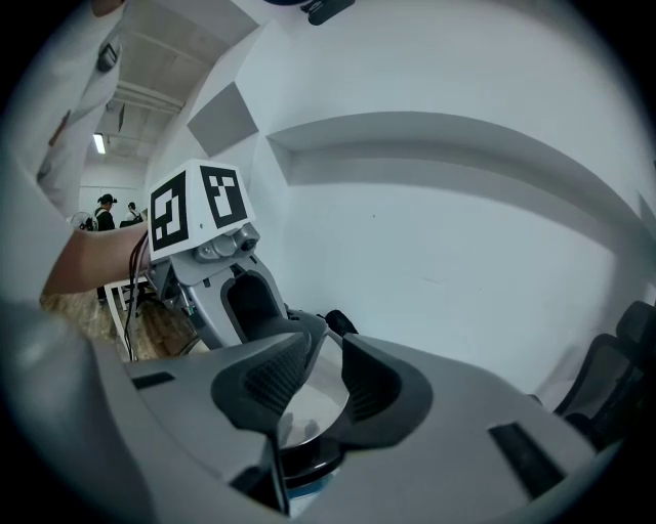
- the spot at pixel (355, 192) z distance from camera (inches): 20
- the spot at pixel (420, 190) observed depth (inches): 16
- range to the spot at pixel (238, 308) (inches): 7
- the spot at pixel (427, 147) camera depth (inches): 15
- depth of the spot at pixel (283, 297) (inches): 27
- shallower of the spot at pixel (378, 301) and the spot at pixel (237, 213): spot at pixel (237, 213)
